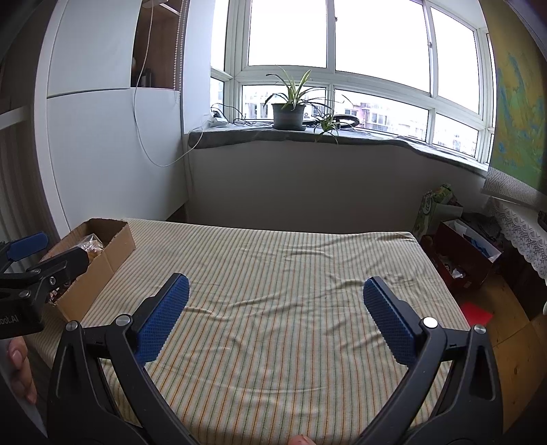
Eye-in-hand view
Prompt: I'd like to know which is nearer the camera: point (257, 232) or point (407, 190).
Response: point (257, 232)

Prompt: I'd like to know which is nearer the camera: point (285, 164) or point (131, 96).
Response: point (131, 96)

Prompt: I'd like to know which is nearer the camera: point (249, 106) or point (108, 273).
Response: point (108, 273)

